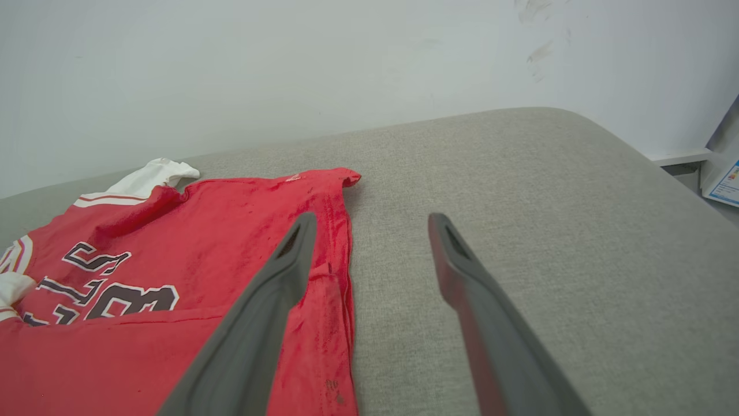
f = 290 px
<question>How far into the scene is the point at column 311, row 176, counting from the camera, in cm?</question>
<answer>30.4</answer>
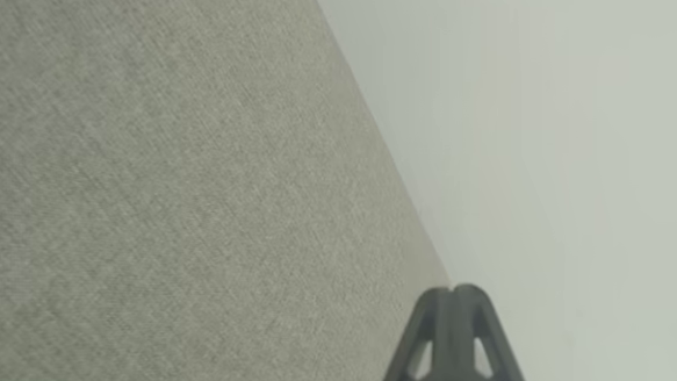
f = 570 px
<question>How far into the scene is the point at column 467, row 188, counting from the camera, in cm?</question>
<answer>68.7</answer>
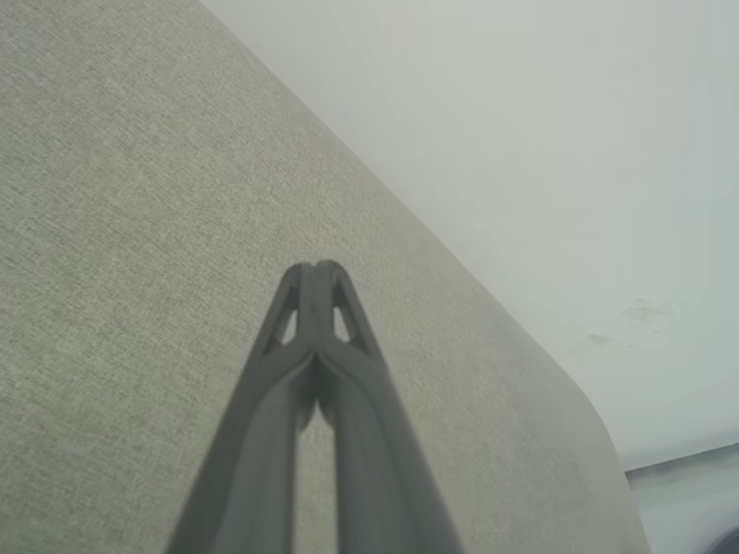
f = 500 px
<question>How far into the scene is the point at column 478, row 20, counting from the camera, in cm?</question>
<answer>56.8</answer>
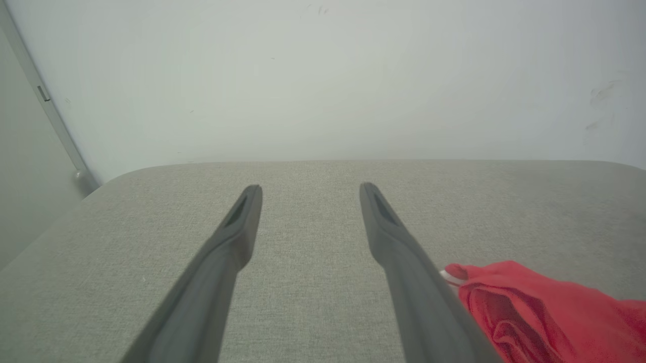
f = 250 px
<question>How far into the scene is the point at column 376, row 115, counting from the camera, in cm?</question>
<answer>61.9</answer>
